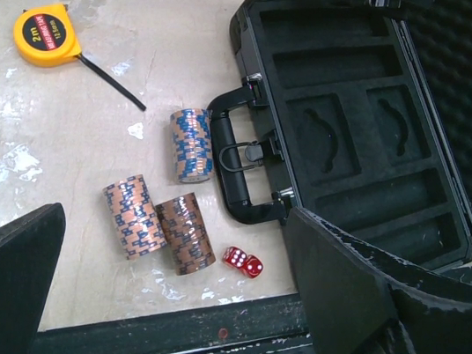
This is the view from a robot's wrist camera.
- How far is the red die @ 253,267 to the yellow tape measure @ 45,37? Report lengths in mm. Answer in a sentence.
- The red die @ 253,267 and the yellow tape measure @ 45,37 sit about 303 mm from each other.
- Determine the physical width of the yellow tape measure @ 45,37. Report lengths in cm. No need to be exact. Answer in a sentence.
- The yellow tape measure @ 45,37 has a width of 6 cm.
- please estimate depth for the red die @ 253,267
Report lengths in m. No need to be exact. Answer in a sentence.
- The red die @ 253,267 has a depth from the camera of 0.38 m.
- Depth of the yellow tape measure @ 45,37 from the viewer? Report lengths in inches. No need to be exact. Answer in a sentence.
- The distance from the camera to the yellow tape measure @ 45,37 is 14 in.
